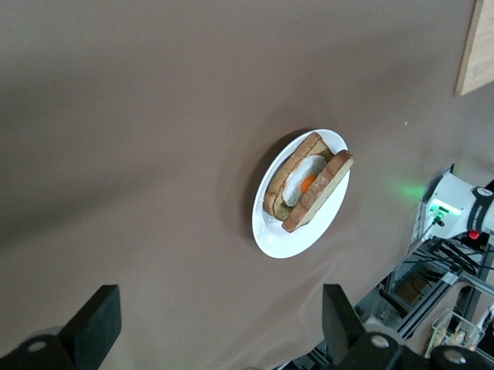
Prompt: Tell me whether the plate at (279,244) sits left of the fingers. True or false?
Response: false

Prompt: Could you work out how far sideways the hand must move to line up with the fried egg at (300,179) (millimetres)? Digits only. Positive means right.
Response: +94

Prompt: How far ahead of the fingertips is the fried egg at (300,179), measured along the gripper's pointing direction (millimetres)? Digits only.
Response: 349

Prompt: How far past the fingertips, in the pointing direction, is the plate at (279,244) (millimetres)? Digits only.
Response: 400

